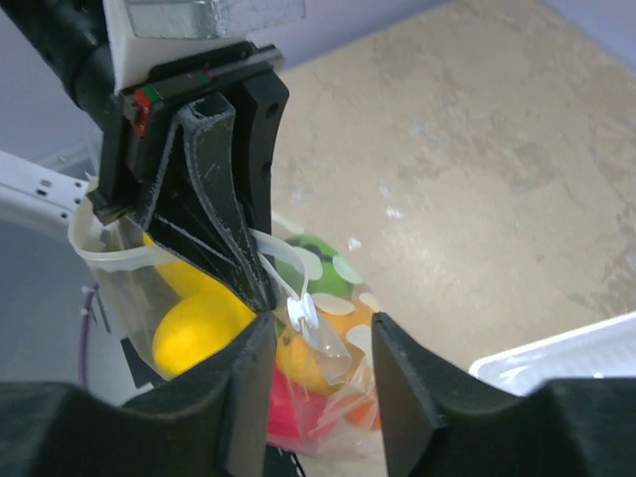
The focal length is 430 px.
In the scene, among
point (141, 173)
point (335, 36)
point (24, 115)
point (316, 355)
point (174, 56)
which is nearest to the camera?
point (174, 56)

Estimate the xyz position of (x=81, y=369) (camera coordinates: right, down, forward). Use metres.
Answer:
(-0.278, 0.155, 0.511)

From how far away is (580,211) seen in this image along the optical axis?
0.554 meters

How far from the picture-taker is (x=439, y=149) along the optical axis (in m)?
0.621

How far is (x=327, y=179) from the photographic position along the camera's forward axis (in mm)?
615

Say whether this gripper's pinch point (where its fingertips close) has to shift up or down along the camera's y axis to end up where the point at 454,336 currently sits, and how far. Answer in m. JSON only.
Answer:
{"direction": "down", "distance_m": 0.086}

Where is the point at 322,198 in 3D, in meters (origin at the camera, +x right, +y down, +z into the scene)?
(0.007, -0.056, 0.602)

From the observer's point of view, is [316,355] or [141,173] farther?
[316,355]

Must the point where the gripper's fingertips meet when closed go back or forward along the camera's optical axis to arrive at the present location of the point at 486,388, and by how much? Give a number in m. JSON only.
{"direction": "back", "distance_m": 0.069}

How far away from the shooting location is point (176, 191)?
0.677 ft

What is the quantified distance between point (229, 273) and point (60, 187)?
27.1 cm

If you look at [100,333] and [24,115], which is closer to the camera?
[100,333]

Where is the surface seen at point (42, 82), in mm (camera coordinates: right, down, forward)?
(-373, -210, 591)

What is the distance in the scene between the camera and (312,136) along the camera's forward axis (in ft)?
2.147

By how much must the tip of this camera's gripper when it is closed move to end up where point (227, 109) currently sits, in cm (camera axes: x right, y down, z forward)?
(-3.6, -7.7, 1.7)

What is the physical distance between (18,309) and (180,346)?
418mm

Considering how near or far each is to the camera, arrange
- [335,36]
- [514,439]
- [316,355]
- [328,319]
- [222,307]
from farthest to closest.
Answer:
[335,36], [222,307], [328,319], [316,355], [514,439]

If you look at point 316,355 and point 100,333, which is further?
point 100,333

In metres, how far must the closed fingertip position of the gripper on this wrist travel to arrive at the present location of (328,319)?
0.112

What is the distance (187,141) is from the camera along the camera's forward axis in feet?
0.528

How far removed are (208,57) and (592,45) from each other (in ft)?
2.481

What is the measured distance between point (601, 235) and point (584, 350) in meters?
0.159

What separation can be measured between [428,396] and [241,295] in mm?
174

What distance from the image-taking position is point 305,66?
727 mm

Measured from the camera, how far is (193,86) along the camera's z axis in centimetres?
16.1

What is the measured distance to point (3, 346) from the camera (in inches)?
21.14

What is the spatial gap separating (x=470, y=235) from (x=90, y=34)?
478mm
